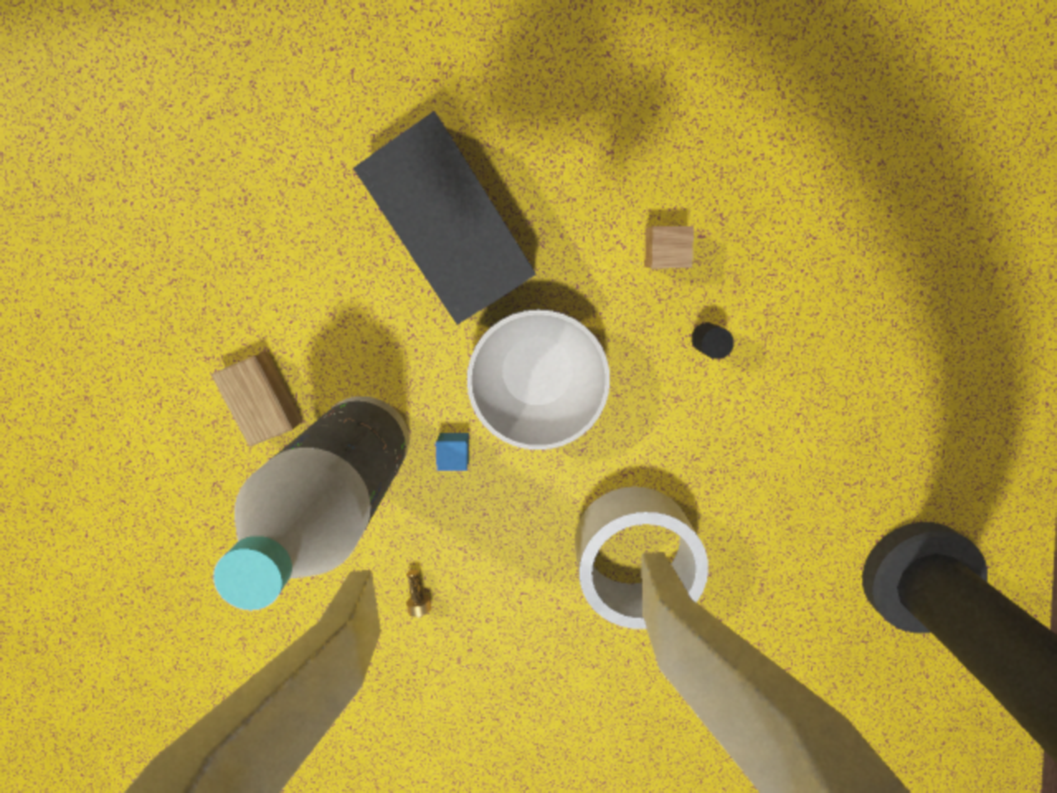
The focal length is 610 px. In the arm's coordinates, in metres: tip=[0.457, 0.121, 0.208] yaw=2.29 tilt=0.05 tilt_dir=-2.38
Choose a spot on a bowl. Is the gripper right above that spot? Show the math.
Bowl: pixel (537, 379)
Where the gripper would land: (519, 374)
Offset right in the picture ≈ 0.013 m
Offset up in the picture ≈ -0.005 m
Picture right, in the arm's axes = (cos(yaw), sin(yaw)) = (cos(2.29), sin(2.29)) = (-0.659, 0.752)
Picture up, in the arm's axes = (-sin(yaw), cos(yaw)) = (-0.752, -0.659)
Move = offset right · picture right + offset up · picture up = 0.013 · (-0.659, 0.752) + (-0.005) · (-0.752, -0.659) = (-0.005, 0.013) m
New position = tip + move = (0.457, 0.121) + (-0.005, 0.013) = (0.452, 0.134) m
Length of the move = √((-0.005)² + 0.013²) = 0.014 m
Lined up (within 0.02 m)? 0.014 < 0.02, so yes
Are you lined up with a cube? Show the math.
Cube: pixel (453, 451)
Where the gripper would land: (519, 374)
Offset right in the picture ≈ -0.052 m
Offset up in the picture ≈ -0.052 m
Picture right, in the arm's axes = (cos(yaw), sin(yaw)) = (cos(2.29), sin(2.29)) = (-0.659, 0.752)
Picture up, in the arm's axes = (-sin(yaw), cos(yaw)) = (-0.752, -0.659)
Move = offset right · picture right + offset up · picture up = -0.052 · (-0.659, 0.752) + (-0.052) · (-0.752, -0.659) = (0.073, -0.005) m
New position = tip + move = (0.457, 0.121) + (0.073, -0.005) = (0.530, 0.116) m
Length of the move = √(0.073² + (-0.005)²) = 0.073 m
Lined up (within 0.02 m)? 0.073 ≥ 0.02, so no
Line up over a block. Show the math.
Block: pixel (445, 218)
Where the gripper would land: (519, 374)
Offset right in the picture ≈ -0.038 m
Offset up in the picture ≈ 0.112 m
Picture right, in the arm's axes = (cos(yaw), sin(yaw)) = (cos(2.29), sin(2.29)) = (-0.659, 0.752)
Picture up, in the arm's axes = (-sin(yaw), cos(yaw)) = (-0.752, -0.659)
Move = offset right · picture right + offset up · picture up = -0.038 · (-0.659, 0.752) + 0.112 · (-0.752, -0.659) = (-0.059, -0.102) m
New position = tip + move = (0.457, 0.121) + (-0.059, -0.102) = (0.398, 0.019) m
Length of the move = √((-0.059)² + (-0.102)²) = 0.118 m
Lined up before the move (within 0.02 m)? 0.118 ≥ 0.02, so no
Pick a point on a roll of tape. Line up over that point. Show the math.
Roll of tape: pixel (623, 514)
Where the gripper would land: (519, 374)
Offset right in the picture ≈ 0.068 m
Offset up in the picture ≈ -0.098 m
Picture right, in the arm's axes = (cos(yaw), sin(yaw)) = (cos(2.29), sin(2.29)) = (-0.659, 0.752)
Picture up, in the arm's axes = (-sin(yaw), cos(yaw)) = (-0.752, -0.659)
Move = offset right · picture right + offset up · picture up = 0.068 · (-0.659, 0.752) + (-0.098) · (-0.752, -0.659) = (0.029, 0.116) m
New position = tip + move = (0.457, 0.121) + (0.029, 0.116) = (0.486, 0.237) m
Length of the move = √(0.029² + 0.116²) = 0.120 m
Lined up before the move (within 0.02 m)? 0.120 ≥ 0.02, so no
